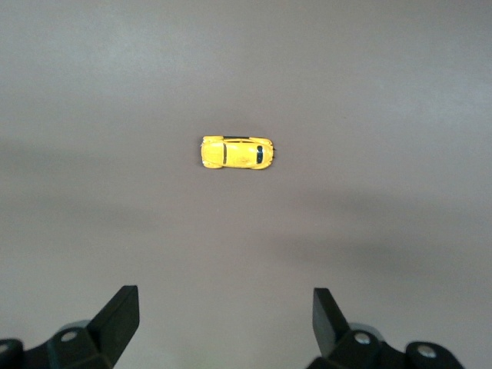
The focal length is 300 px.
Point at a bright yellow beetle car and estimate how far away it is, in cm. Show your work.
Location: (233, 151)
Edges: (201, 151), (273, 153)
Size in pixels = √((273 - 201)² + (153 - 151)²) = 72 px
Physical size ≈ 10.3 cm
Depth = focal length · physical size / size in pixels = 300 · 10.3 / 72 = 42.9 cm
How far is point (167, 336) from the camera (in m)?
0.53
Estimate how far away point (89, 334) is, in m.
0.11
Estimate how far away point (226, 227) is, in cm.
48.1
